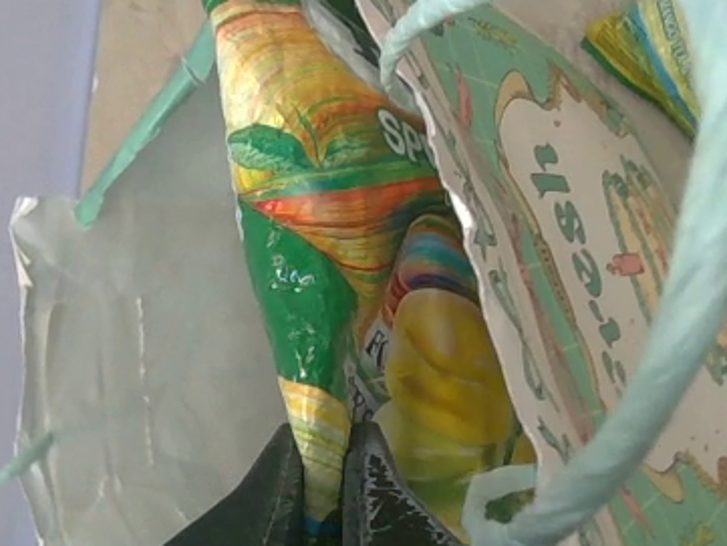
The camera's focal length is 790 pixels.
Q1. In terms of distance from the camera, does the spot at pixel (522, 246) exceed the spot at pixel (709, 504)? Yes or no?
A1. No

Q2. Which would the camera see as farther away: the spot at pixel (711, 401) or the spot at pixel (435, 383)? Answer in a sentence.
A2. Of the spot at pixel (711, 401) and the spot at pixel (435, 383), the more remote from the camera is the spot at pixel (711, 401).

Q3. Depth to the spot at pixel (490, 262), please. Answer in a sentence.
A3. Relative to the camera, the spot at pixel (490, 262) sits at a depth of 5.9 inches.

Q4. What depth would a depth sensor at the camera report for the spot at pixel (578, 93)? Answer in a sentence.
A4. Relative to the camera, the spot at pixel (578, 93) sits at a depth of 11.1 inches.

